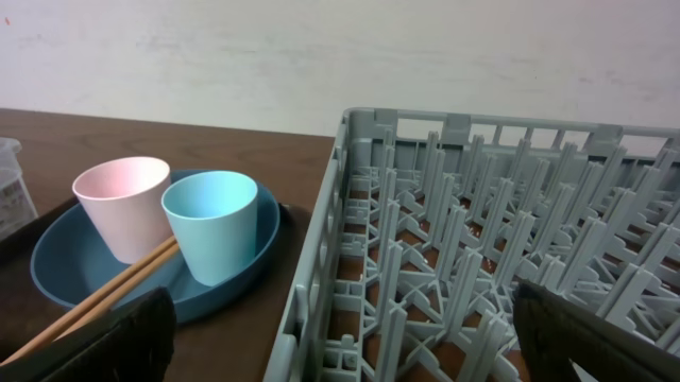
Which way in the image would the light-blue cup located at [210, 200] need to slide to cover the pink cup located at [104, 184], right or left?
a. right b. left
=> b
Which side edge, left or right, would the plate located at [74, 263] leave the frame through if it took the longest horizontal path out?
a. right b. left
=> a
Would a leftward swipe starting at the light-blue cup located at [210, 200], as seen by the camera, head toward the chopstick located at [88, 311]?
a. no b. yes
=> b
